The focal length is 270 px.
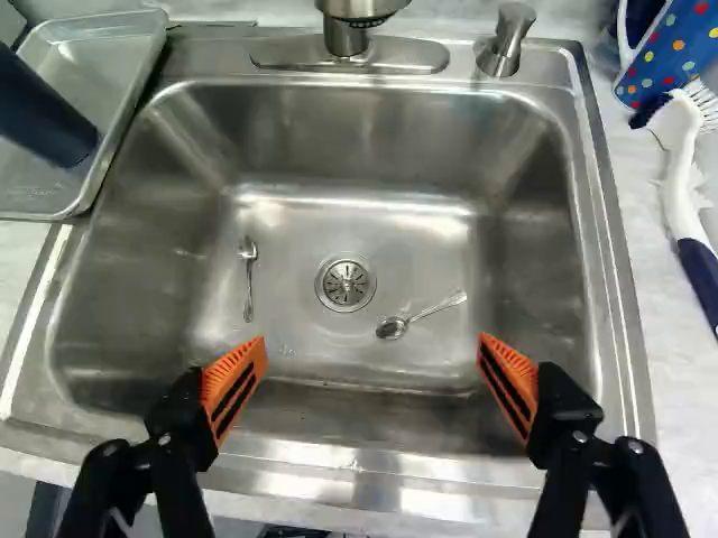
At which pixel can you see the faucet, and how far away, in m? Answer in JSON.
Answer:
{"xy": [343, 37], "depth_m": 0.308}

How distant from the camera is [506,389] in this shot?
5.59 inches

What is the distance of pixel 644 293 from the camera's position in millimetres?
252

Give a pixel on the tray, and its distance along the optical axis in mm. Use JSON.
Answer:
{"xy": [119, 66], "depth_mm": 355}

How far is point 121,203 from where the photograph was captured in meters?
0.329

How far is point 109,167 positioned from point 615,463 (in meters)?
0.499

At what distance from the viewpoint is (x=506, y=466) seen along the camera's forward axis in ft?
0.720

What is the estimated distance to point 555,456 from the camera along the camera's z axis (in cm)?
9.7

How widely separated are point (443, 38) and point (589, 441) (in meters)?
0.460

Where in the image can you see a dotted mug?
(673, 46)

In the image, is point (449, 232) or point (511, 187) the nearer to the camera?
point (511, 187)

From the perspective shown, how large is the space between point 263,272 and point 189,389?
39.2 cm

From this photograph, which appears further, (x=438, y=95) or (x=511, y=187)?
(x=511, y=187)

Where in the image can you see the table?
[687,387]

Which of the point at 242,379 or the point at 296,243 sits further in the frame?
the point at 296,243

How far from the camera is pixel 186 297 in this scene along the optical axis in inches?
17.07

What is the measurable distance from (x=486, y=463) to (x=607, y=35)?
52.4cm

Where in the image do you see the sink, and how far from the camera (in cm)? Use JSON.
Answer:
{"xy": [146, 257], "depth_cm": 36.3}

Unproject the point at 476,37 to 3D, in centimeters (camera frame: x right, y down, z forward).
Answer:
(14.5, -32.8, 35.3)

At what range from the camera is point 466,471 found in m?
0.219

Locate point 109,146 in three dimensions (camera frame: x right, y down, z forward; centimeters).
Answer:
(-29.9, -15.4, 29.9)

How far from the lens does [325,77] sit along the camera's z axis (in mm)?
339

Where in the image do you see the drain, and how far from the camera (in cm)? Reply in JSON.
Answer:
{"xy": [346, 283], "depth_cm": 48.4}
